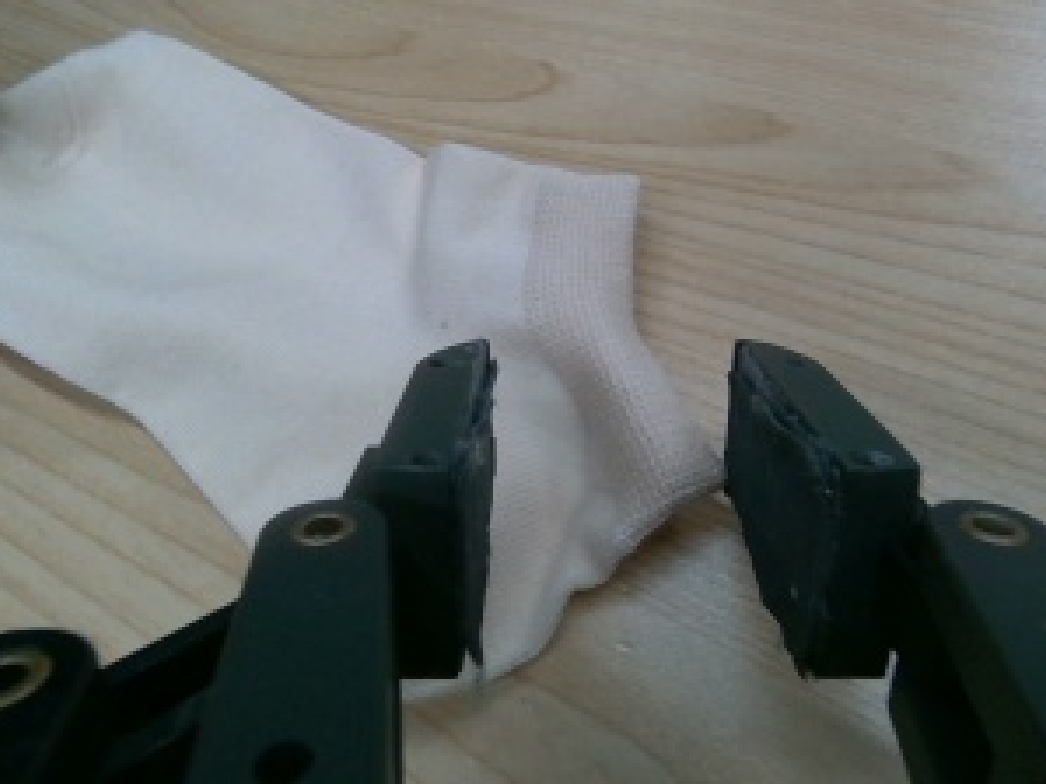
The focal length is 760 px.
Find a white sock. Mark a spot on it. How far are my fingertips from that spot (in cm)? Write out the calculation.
Where the fingertips would meet: pixel (611, 407), depth ≈ 11.2 cm
White sock: pixel (211, 250), depth ≈ 15.5 cm
Forward = object depth - fingertip depth = 15.5 - 11.2 = 4.3 cm
Right of the fingertips ≈ -7.8 cm
Down from the fingertips ≈ -3.0 cm
Straight-line distance = sqrt(forward^2 + right^2 + down^2) = sqrt(4.3^2 + (-7.8)^2 + (-3.0)^2) = 9.4 cm
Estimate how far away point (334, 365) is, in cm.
12.5
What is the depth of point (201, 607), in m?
0.124
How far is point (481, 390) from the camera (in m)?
0.085
